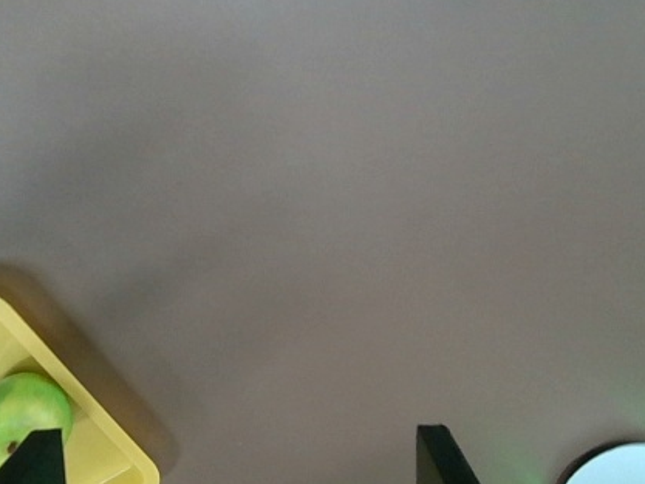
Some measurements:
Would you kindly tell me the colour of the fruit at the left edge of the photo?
Green.

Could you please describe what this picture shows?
A mostly bare grey surface is seen from above, with a green apple in a yellow tray at the lower left, two dark gripper tips at the bottom edge, and part of a pale, rounded object with a dark rim at the lower right.

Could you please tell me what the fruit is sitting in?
A yellow tray.

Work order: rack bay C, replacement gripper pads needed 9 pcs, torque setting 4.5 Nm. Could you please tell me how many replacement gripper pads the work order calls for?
9 pcs.

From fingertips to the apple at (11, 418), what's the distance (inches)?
about 14.2 inches

